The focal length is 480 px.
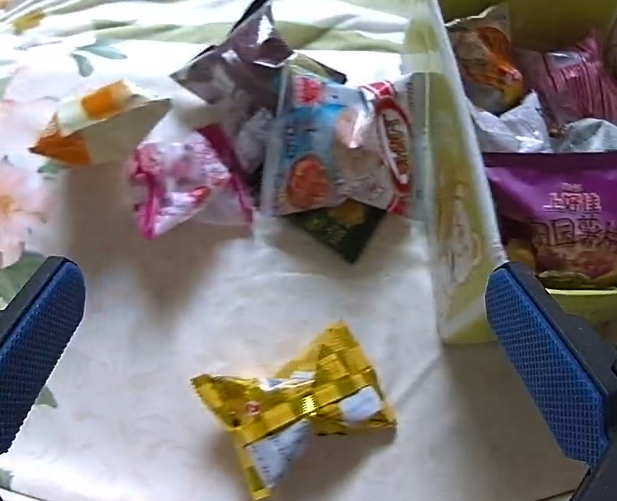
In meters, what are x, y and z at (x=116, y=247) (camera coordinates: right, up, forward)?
(-0.148, -0.003, 0.352)

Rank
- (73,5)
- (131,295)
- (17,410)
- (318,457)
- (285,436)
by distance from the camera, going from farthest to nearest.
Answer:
(73,5) > (131,295) > (318,457) > (285,436) > (17,410)

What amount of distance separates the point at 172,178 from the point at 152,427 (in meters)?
0.18

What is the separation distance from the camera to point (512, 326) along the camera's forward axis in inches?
4.12

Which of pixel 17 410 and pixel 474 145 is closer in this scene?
pixel 17 410

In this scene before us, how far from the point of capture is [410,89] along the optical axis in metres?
0.36

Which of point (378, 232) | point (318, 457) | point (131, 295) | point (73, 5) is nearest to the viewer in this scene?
point (318, 457)

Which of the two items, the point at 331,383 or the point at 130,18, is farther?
the point at 130,18

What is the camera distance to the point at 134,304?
33.9 centimetres

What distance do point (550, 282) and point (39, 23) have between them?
32.53 inches

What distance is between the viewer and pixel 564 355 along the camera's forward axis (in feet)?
0.27

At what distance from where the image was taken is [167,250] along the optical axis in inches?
14.12

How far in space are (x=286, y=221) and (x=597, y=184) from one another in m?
0.23

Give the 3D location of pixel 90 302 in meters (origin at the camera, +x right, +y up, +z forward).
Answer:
(-0.161, -0.046, 0.333)

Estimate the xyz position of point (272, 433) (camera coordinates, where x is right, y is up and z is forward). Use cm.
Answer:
(-2.0, -11.3, 27.6)

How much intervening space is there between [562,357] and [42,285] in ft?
0.35

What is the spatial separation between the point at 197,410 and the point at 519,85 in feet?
1.21

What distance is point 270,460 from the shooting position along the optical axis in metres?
0.27

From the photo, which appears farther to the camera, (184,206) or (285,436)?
(184,206)

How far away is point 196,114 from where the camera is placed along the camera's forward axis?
408 mm

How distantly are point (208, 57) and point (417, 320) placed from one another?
27.0cm

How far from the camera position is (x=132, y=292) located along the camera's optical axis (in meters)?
0.34

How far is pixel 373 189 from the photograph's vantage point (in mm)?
359
